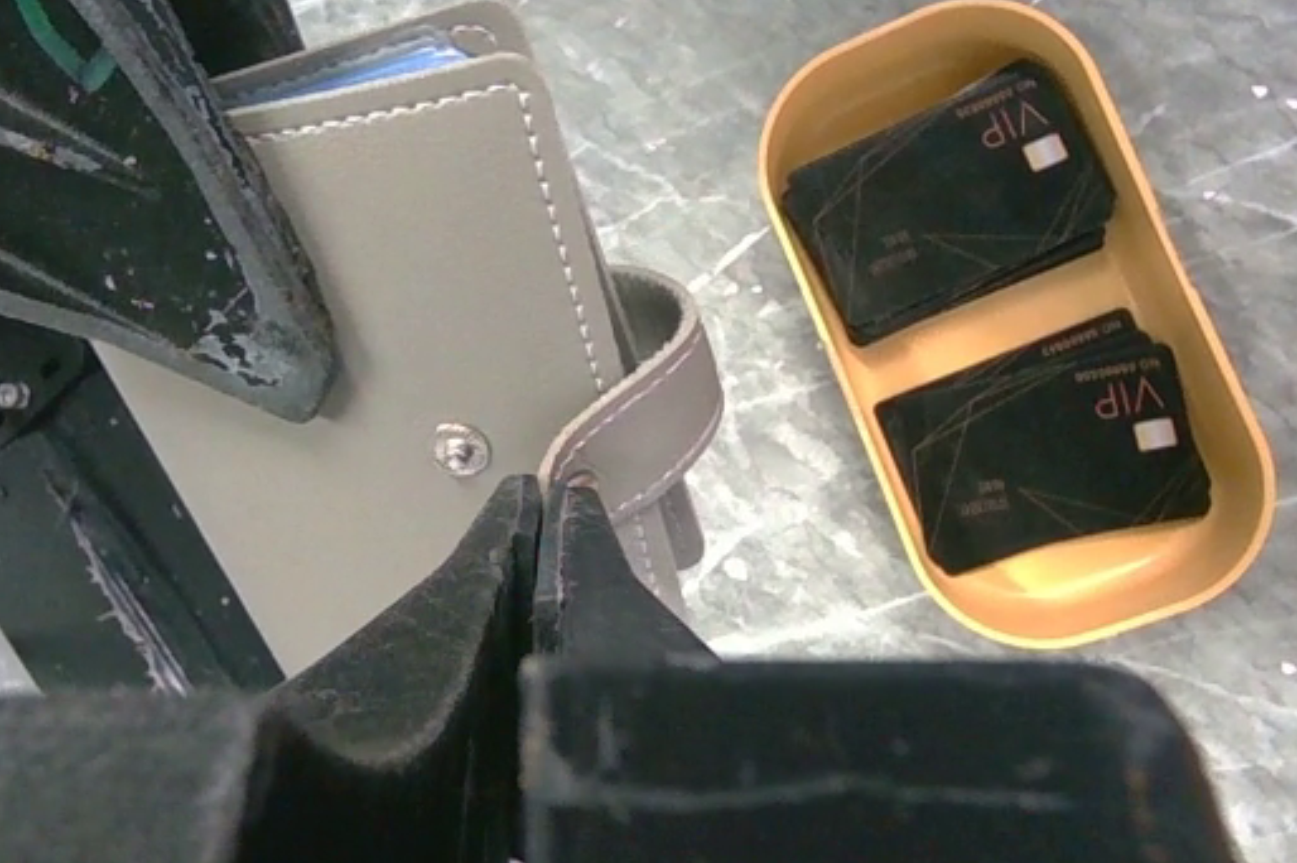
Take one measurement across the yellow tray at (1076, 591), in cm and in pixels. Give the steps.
Physical size ~ 19.2 cm
Edge pixels: (882, 29), (1142, 623)
Size in the image = sqrt((1142 - 882)**2 + (623 - 29)**2) = 648 px
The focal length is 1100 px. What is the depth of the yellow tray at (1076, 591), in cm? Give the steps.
Depth = focal length * physical size / size in the image = 1100 * 19.2 / 648 = 32.6 cm
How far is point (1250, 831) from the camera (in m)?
0.335
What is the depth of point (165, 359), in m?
0.145
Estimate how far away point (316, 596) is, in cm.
17.4
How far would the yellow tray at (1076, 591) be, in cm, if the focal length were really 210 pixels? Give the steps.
Depth = focal length * physical size / size in the image = 210 * 19.2 / 648 = 6.2 cm
